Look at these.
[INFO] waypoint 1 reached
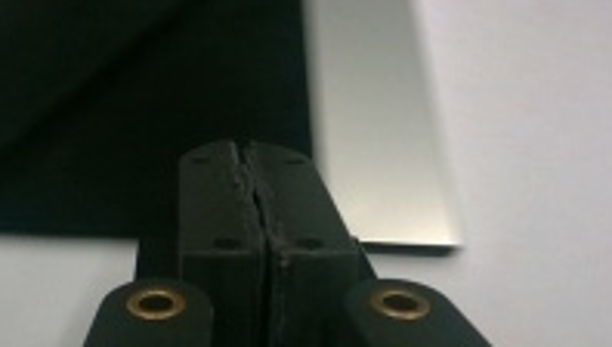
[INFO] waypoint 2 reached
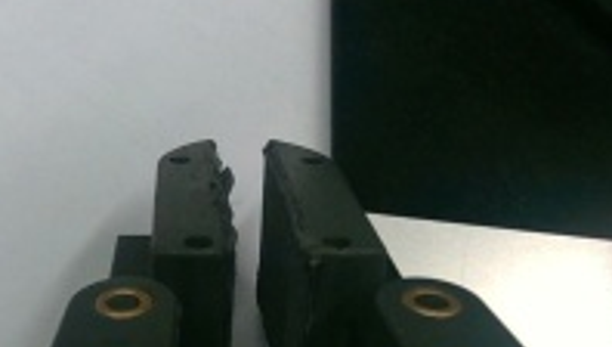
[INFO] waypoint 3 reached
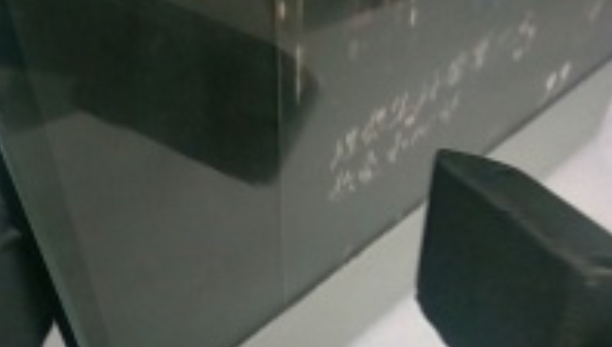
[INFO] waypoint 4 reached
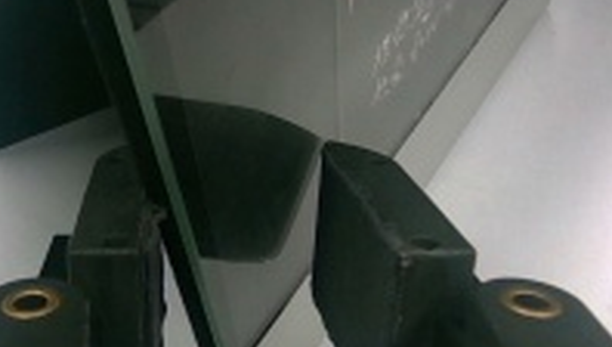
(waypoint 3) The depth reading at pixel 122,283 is 79 millimetres.
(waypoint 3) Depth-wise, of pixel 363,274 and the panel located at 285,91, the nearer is the panel located at 285,91.
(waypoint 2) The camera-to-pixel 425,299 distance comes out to 71 millimetres.
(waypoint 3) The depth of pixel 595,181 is 194 millimetres.
